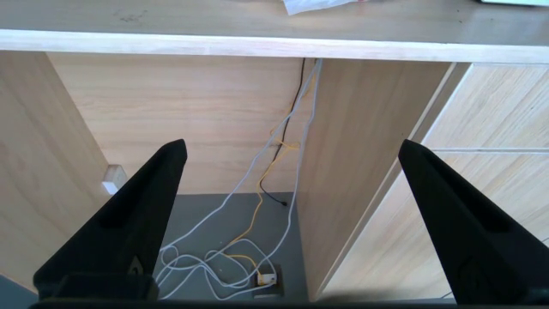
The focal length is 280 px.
Operator: How much farther away does the spot at (186, 251) sit than the spot at (413, 261)? [millimetres]
Robot: 410
Operator: Depth difference? the spot at (252, 151) vs. the spot at (49, 193). [millimetres]
Robot: 298
Operator: Tell me the distance from the camera to the spot at (92, 143). [millimetres]
Robot: 928
Operator: Which one is farther, camera-wise: the spot at (512, 84) or the spot at (273, 254)?
Robot: spot at (273, 254)
Operator: How long would a straight line from the spot at (49, 193) to the spot at (413, 261) be? [millimetres]
Robot: 923
